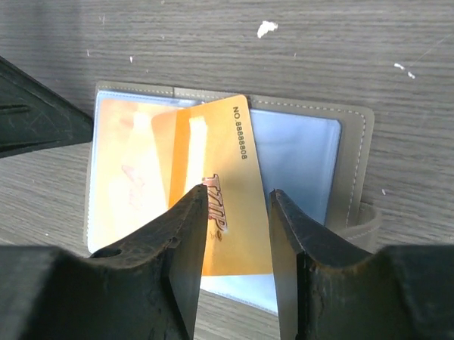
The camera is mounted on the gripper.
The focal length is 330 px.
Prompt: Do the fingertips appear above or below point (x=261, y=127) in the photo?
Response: below

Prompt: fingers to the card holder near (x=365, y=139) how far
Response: roughly 62 mm

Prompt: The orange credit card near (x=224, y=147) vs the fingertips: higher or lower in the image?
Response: higher

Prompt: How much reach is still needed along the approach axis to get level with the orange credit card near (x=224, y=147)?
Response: roughly 25 mm

